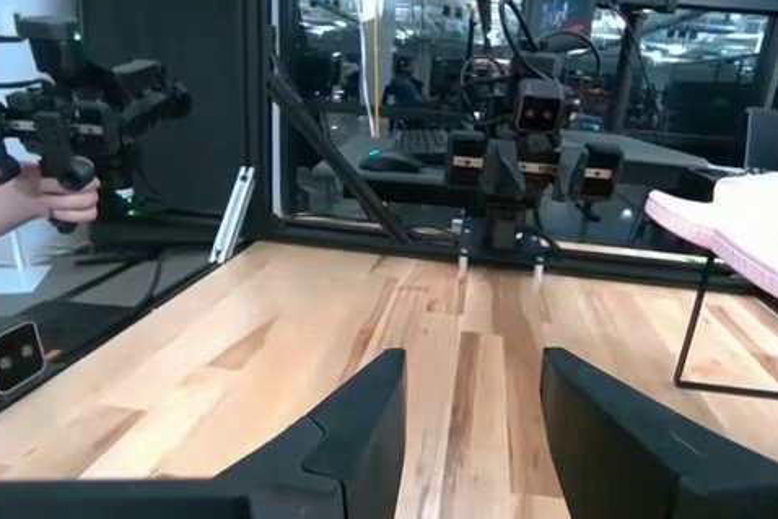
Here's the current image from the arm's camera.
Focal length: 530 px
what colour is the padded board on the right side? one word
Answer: Pink
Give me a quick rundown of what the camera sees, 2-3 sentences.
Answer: Two dark gripper fingers reach in over a light wooden tabletop, with another black robot arm mounted at the far edge. A hand is holding a black device on the left, and a pink padded board on a thin black metal leg sits on the right. Behind the table there's a desk with a mouse and a keyboard, and a busy indoor workspace beyond.
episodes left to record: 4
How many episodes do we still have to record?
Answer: There are 4 episodes left to record.
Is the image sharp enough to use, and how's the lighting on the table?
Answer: The table is brightly lit and the image is usable, though a bit soft on fine detail.
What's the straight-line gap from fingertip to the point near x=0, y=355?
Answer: 15.7 inches
